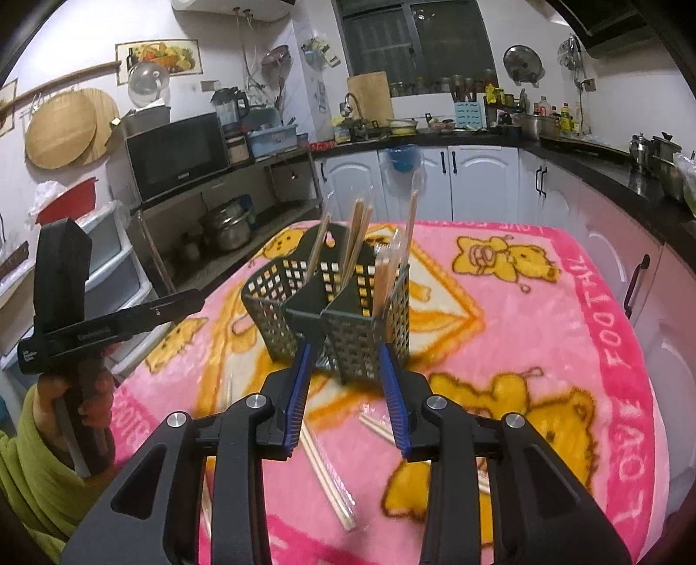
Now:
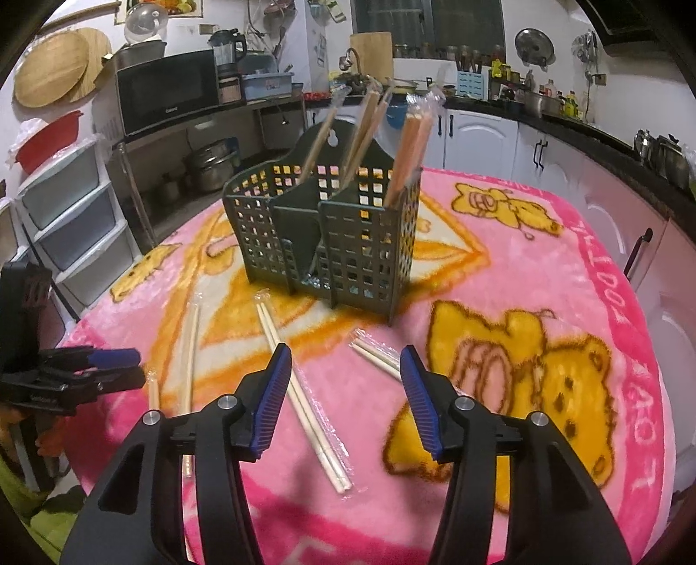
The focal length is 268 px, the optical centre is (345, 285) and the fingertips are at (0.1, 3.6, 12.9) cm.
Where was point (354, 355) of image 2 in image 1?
[360, 426]
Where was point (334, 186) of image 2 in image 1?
[336, 281]
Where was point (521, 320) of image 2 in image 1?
[507, 384]
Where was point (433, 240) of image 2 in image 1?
[432, 310]
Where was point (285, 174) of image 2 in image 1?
[294, 268]
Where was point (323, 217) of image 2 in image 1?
[325, 321]
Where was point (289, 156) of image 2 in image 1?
[295, 252]
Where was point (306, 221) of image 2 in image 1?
[313, 322]
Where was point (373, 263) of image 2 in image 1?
[371, 353]
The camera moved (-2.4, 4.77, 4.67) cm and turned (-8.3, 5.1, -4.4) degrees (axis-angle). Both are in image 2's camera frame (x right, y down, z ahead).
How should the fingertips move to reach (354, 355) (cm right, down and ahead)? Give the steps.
Same point in image 1: (360, 426)
Lens distortion: large, but it mostly cancels out here
Without the rotation = (360, 426) rotated by (8.3, -5.1, 4.4) degrees = (327, 380)
Disparity in x = 327 − 354 = -27 px
Pixels from centre = 327 − 345 = -18 px
Depth = (focal length × move right − pixels from centre × move ahead) ÷ disparity = (268 × (-2.4) − (-18) × 4.67) ÷ (-27) = (-643.2 − (-84.06)) ÷ (-27) = -559.14 ÷ (-27) = 20.7 cm
Right of the camera ≈ 0.7 cm
Down from the camera ≈ 5.6 cm
From the fingertips = (right, down, depth) − fingertips = (0.7, 5.6, 20.7) − (0.1, 3.6, 12.9) = (0.6, 2.0, 7.8) cm
If I closed now, would that point be between the fingertips? no
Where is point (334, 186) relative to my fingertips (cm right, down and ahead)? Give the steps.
Same point in image 1: (336, 281)
Lens distortion: too large to triangulate
Estimated depth ≈ 25.8 cm
Right of the camera ≈ -1.1 cm
Down from the camera ≈ -10.1 cm
From the fingertips = (right, down, depth) − fingertips = (-1.1, -10.1, 25.8) − (0.1, 3.6, 12.9) = (-1.2, -13.7, 12.9) cm
If I closed now, would that point be between the fingertips? no
